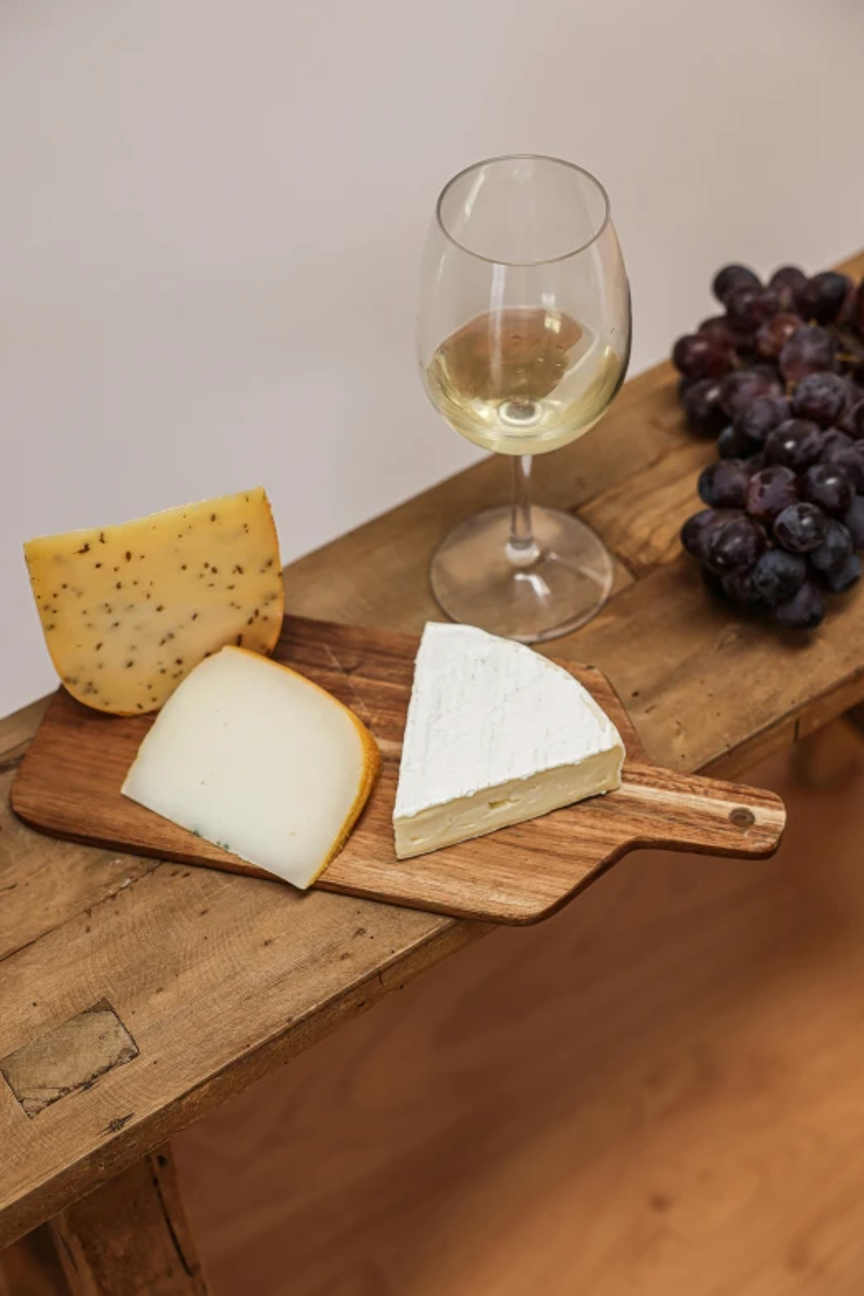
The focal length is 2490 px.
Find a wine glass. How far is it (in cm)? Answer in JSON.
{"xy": [523, 378], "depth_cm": 98.8}
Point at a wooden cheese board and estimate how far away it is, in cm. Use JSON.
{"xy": [369, 856], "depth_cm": 96.4}
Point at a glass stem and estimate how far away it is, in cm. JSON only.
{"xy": [522, 515], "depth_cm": 106.6}
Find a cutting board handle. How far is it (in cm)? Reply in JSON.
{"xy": [699, 813], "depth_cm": 96.5}
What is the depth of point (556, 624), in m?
1.060
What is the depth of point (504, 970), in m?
1.287
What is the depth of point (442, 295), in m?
0.975
